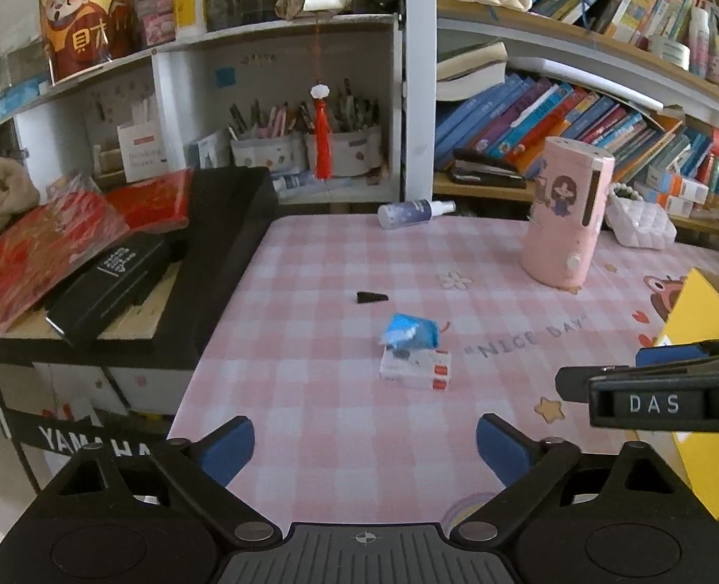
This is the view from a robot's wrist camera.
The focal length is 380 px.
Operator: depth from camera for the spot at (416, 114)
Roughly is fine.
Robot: 48 centimetres
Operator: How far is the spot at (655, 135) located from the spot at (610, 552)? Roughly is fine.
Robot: 79 centimetres
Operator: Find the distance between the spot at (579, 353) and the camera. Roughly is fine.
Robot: 31 centimetres
